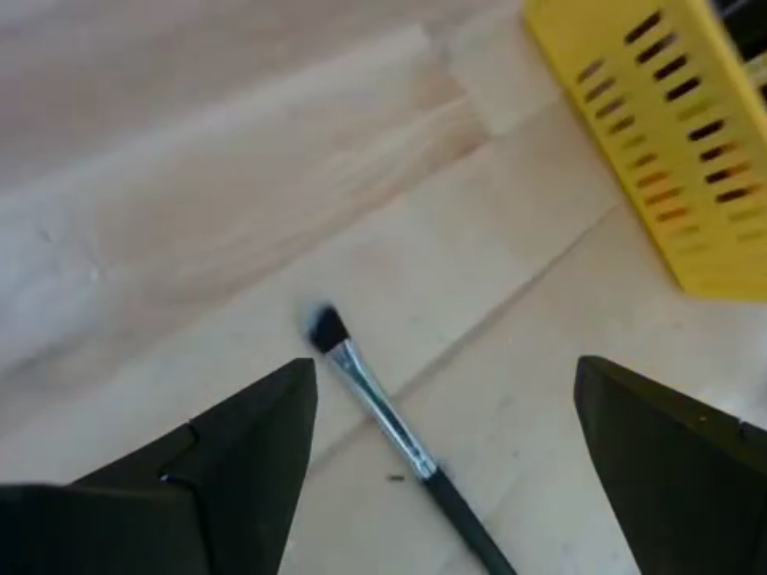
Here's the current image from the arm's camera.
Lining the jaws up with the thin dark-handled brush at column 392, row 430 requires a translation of 1.4 centimetres left and 2.8 centimetres down.
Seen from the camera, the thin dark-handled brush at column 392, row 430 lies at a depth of 14.2 centimetres.
